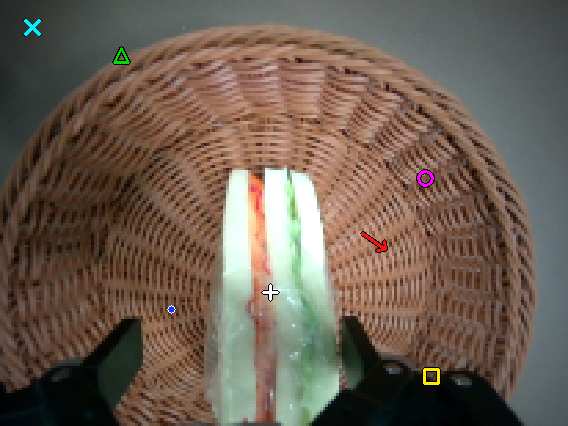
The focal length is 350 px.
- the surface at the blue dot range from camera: 225mm.
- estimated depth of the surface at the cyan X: 205mm.
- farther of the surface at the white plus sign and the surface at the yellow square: The surface at the yellow square.
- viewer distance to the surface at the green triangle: 209mm.
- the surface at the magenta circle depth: 201mm.
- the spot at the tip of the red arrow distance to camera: 219mm.
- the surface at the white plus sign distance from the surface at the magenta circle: 116mm.
